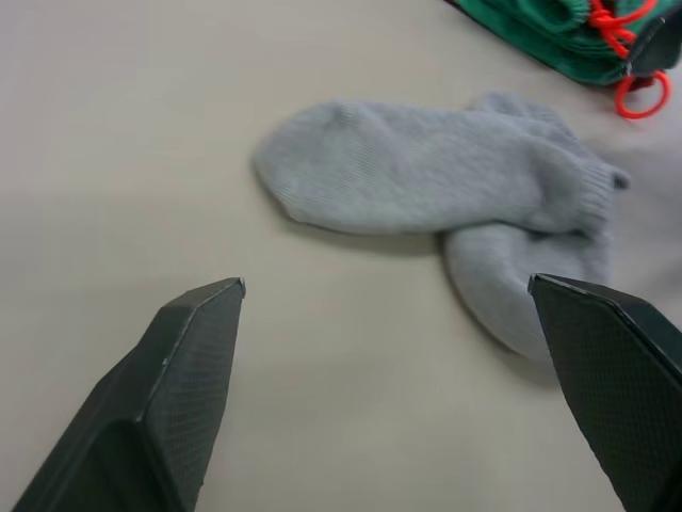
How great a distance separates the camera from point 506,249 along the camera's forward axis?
0.559ft

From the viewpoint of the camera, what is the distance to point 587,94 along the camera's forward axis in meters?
0.320

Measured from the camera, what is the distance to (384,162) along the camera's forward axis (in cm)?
17.7

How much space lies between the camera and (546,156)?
18.5 centimetres

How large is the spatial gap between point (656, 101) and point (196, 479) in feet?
1.394

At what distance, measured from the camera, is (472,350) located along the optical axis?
150 mm

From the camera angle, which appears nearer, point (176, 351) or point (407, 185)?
point (176, 351)

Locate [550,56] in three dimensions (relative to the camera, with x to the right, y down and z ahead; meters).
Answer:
(0.164, -0.156, 0.325)

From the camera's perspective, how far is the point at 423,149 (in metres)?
0.183

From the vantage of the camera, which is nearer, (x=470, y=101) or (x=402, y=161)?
(x=402, y=161)

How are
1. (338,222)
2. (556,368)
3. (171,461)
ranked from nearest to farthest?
1. (171,461)
2. (556,368)
3. (338,222)

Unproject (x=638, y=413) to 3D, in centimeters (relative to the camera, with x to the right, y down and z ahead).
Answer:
(4.6, 2.5, 6.4)

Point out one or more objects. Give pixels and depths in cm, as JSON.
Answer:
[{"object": "socks", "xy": [437, 187], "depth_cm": 17.5}]

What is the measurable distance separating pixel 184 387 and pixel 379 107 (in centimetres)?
15.8

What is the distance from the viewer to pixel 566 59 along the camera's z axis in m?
0.325

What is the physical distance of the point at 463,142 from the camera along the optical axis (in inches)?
7.38

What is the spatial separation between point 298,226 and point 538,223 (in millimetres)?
104
